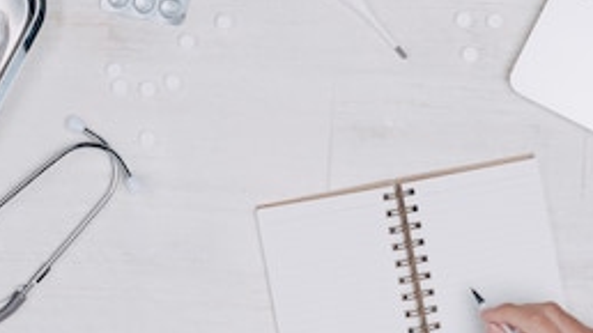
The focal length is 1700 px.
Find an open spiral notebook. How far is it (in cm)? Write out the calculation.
Position in the image: (403, 272)
Edges: (276, 322), (548, 214)
Apparent span = sqrt((548 - 276)^2 + (322 - 214)^2) = 293 px
Real span ≈ 21.8 cm
Depth = focal length * real span / apparent span = 1700 * 21.8 / 293 = 126.5 cm
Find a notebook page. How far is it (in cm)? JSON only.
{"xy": [336, 292], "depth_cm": 126.8}
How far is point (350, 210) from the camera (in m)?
1.270
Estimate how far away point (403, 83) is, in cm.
127.6
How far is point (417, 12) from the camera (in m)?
1.277
